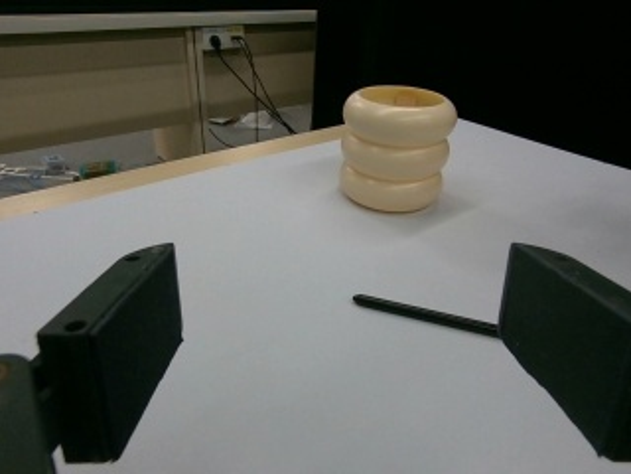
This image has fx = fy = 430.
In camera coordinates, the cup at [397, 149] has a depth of 37.2 centimeters.
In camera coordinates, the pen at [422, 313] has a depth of 28.7 centimeters.
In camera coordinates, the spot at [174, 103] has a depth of 132.9 centimeters.
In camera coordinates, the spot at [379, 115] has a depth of 36.1 centimeters.
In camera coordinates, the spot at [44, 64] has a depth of 115.0 centimeters.
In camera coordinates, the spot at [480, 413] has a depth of 22.7 centimeters.
